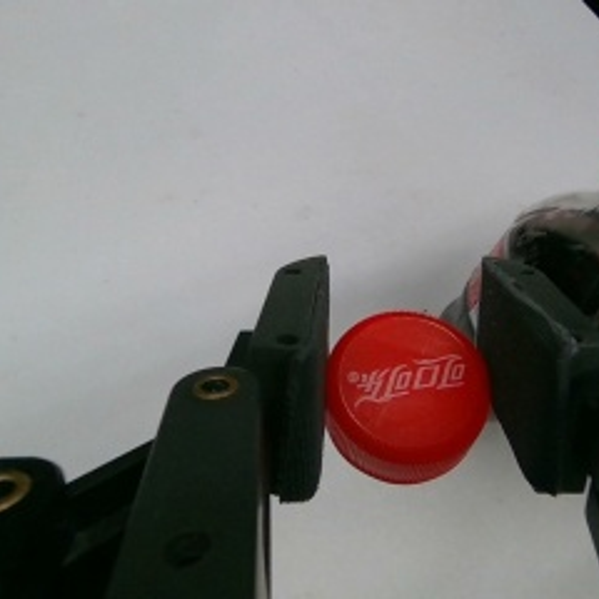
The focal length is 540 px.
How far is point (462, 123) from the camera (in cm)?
38.5
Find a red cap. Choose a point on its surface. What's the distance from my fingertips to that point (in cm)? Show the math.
Where the fingertips would meet: pixel (415, 309), depth ≈ 11.2 cm
Red cap: pixel (405, 398), depth ≈ 9.6 cm
Forward = object depth − fingertip depth = 9.6 − 11.2 = -1.6 cm
Right of the fingertips ≈ -0.3 cm
Down from the fingertips ≈ 1.5 cm
Distance = √(forward² + right² + down²) = √((-1.6)² + (-0.3)² + 1.5²) = 2.2 cm
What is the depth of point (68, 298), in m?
0.257
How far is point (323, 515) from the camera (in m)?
0.248
